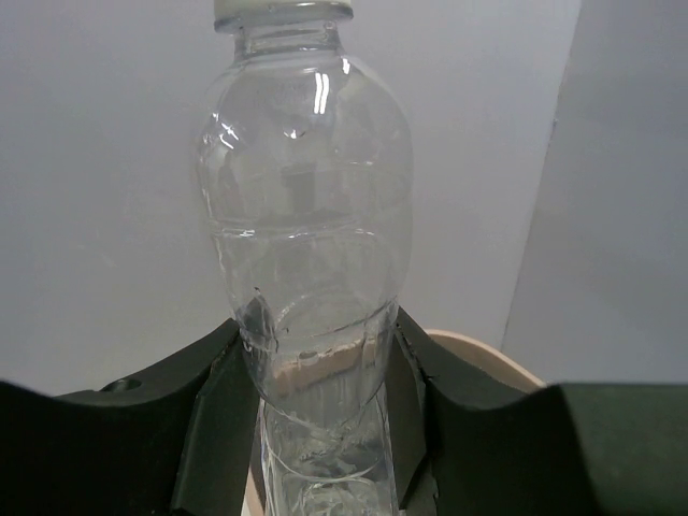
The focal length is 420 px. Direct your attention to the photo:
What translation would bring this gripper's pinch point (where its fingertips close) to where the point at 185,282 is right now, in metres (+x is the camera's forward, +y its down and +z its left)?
(0.437, 0.008, 0.216)

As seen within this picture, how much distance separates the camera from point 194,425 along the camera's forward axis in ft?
0.245

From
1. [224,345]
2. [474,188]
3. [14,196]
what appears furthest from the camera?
[474,188]

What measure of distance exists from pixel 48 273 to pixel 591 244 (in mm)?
702

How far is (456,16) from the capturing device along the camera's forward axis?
1.664 feet

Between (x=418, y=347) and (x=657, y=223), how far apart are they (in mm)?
458

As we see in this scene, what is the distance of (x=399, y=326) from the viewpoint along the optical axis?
0.388 ft

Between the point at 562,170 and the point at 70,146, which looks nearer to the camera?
the point at 70,146

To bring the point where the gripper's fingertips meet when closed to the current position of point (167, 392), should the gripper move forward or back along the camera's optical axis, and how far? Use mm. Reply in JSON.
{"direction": "back", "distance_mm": 79}

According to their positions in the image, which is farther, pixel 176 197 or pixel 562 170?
pixel 562 170

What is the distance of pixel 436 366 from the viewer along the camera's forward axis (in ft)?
0.293

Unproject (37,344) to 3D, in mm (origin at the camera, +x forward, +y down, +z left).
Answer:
(587, 113, 434)

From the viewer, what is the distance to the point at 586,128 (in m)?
0.526

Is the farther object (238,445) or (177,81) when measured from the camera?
(177,81)

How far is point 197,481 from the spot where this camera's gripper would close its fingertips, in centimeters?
7.9

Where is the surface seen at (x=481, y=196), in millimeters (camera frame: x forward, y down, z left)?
(617, -100, -201)

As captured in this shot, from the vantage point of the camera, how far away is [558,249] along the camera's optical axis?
587 mm

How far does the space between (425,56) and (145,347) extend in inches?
21.94

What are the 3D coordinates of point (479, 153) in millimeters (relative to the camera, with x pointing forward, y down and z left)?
(589, -156, -191)

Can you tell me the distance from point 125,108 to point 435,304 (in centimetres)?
50.5

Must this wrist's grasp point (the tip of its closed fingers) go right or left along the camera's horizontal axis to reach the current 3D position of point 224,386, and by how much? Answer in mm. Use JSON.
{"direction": "left", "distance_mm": 20}

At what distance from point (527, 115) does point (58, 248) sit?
649mm

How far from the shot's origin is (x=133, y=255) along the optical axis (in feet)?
1.834

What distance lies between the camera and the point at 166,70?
0.411 metres

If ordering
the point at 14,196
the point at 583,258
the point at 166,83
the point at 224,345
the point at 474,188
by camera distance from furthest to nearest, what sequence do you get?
the point at 474,188, the point at 583,258, the point at 14,196, the point at 166,83, the point at 224,345

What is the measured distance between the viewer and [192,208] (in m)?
0.542

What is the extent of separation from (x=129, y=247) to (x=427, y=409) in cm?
56.5
